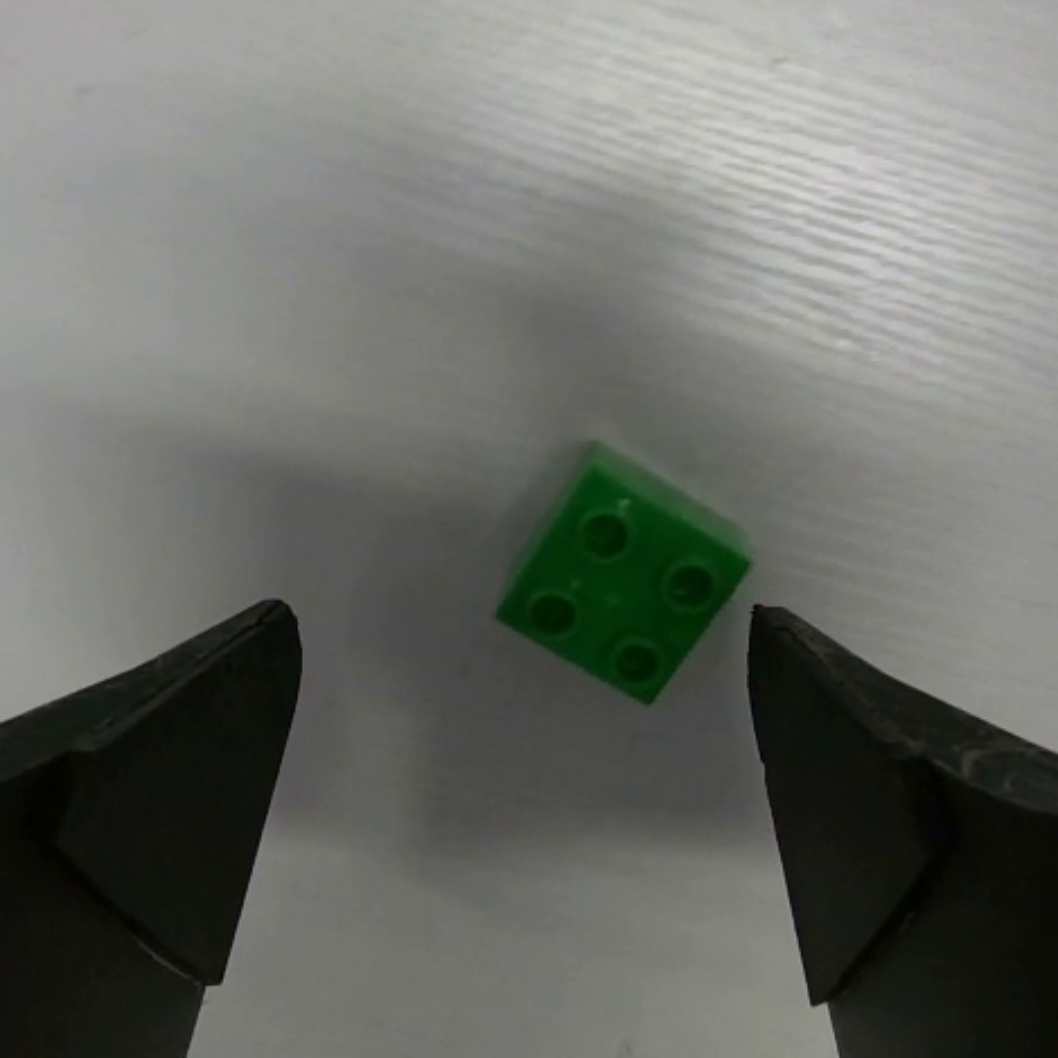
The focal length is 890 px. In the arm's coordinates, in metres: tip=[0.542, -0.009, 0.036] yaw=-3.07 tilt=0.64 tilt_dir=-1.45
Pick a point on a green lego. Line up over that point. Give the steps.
Green lego: at (630, 567)
Going straight down, the gripper lands at: (519, 624)
Offset right in the image: about 0.019 m
Offset up in the image: about 0.011 m
Image right, in the arm's axes = (cos(yaw), sin(yaw)) = (cos(-3.07), sin(-3.07)) = (-0.997, -0.072)
Image up, in the arm's axes = (-sin(yaw), cos(yaw)) = (0.072, -0.997)
Move = offset right * image right + offset up * image up = 0.019 * (-0.997, -0.072) + 0.011 * (0.072, -0.997) = (-0.018, -0.012) m
Target = tip + move = (0.542, -0.009) + (-0.018, -0.012) = (0.524, -0.021) m
Length of the move = sqrt((-0.018)^2 + (-0.012)^2) = 0.022 m
Lined up before moving (within 0.02 m)? 0.022 >= 0.02, so no
